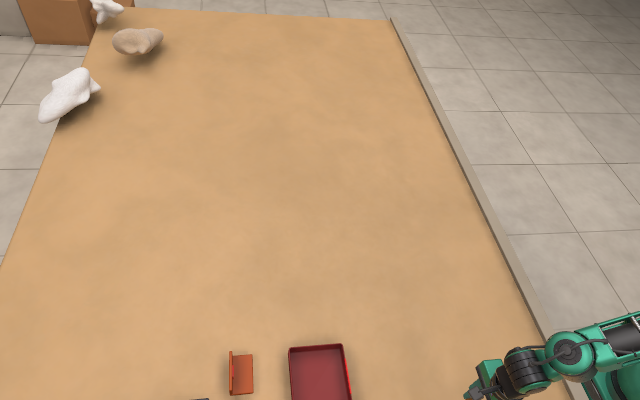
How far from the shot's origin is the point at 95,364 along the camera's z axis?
43.04 inches

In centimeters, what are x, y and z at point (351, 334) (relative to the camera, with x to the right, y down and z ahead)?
(9.1, 38.7, 122.7)

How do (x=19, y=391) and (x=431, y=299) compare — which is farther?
(x=431, y=299)

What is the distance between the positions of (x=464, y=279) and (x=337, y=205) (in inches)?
19.53

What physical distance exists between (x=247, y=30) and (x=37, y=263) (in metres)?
1.549

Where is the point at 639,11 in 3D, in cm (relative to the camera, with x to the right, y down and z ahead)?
(386.2, -227.9, 515.9)

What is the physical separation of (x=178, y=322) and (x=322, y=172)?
2.468 feet

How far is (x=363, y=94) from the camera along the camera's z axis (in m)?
2.009

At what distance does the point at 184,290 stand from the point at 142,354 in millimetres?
205

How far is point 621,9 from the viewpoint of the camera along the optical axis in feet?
16.842

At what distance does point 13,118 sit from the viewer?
107.51 inches

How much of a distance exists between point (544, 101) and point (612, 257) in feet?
5.167

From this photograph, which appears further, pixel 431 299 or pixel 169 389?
pixel 431 299

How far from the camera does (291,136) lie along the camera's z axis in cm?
175.5

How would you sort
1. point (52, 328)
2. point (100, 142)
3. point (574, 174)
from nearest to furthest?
point (52, 328)
point (100, 142)
point (574, 174)

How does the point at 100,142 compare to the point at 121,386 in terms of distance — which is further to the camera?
the point at 100,142

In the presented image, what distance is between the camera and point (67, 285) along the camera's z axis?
4.012 feet

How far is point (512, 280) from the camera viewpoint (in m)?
1.416

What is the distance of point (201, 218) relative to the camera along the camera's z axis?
4.697 feet

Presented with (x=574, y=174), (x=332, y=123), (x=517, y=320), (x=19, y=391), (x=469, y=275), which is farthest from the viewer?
(x=574, y=174)

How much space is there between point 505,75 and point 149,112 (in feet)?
10.538

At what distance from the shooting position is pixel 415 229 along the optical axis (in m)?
1.510

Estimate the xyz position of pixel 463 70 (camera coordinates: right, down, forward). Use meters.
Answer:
(1.269, -1.145, 3.774)
